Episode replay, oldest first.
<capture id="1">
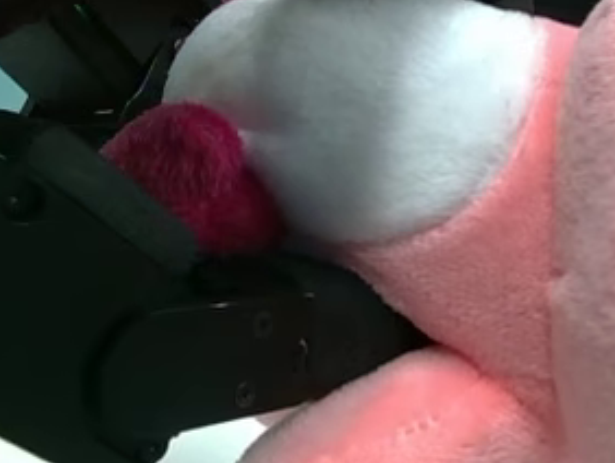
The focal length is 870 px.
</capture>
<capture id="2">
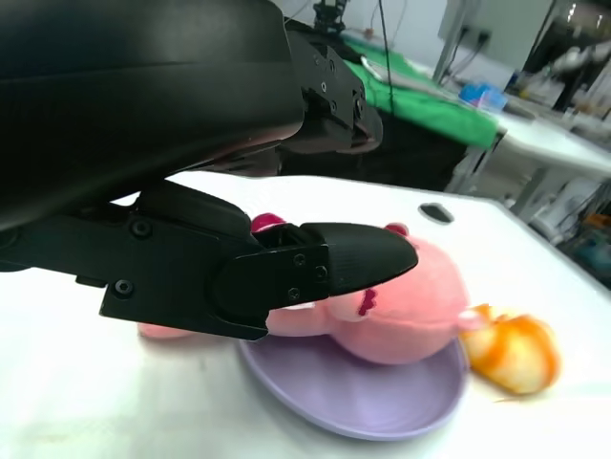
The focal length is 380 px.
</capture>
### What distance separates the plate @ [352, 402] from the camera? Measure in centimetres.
29.0 cm.

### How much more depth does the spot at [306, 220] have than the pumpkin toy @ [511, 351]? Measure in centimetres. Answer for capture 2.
16.9 cm.

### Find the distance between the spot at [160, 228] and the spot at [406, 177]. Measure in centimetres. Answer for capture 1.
3.0 cm.

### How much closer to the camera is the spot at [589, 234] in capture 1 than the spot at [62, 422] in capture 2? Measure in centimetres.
13.4 cm.

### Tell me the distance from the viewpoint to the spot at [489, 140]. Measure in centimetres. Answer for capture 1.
10.2 cm.

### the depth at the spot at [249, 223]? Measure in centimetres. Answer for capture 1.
11.5 cm.

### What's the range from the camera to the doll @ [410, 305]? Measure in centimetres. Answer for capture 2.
26.9 cm.

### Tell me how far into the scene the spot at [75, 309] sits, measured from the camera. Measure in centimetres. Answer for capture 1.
9.5 cm.

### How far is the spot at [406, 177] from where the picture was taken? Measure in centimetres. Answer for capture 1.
10.6 cm.

